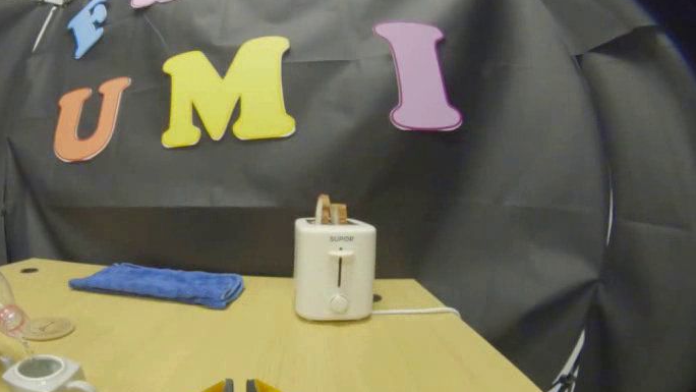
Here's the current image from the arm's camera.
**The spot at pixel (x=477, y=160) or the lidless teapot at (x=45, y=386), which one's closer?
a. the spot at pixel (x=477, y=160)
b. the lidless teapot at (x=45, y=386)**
b.

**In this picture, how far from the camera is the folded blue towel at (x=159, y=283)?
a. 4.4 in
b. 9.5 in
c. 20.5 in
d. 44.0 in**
c.

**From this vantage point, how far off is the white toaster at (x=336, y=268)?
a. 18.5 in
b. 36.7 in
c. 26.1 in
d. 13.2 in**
a.

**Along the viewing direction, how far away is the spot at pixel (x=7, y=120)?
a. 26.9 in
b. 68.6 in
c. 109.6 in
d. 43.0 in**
a.

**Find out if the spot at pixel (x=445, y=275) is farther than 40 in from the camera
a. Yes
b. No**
b.

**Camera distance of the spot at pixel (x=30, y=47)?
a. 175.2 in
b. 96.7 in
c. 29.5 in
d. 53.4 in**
c.

